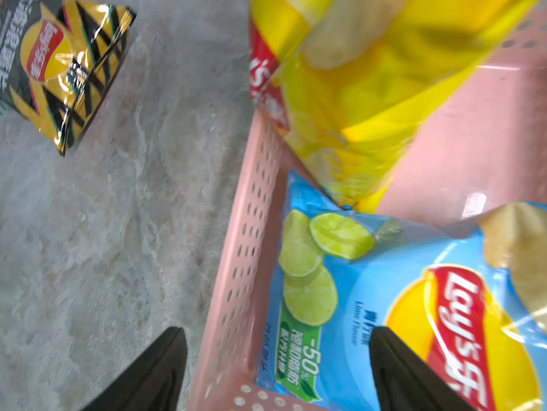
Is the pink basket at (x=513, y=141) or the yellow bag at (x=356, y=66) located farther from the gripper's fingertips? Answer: the pink basket
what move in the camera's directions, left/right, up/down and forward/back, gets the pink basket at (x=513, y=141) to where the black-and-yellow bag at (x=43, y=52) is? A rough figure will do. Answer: 46 cm to the left, 10 cm up and 5 cm forward
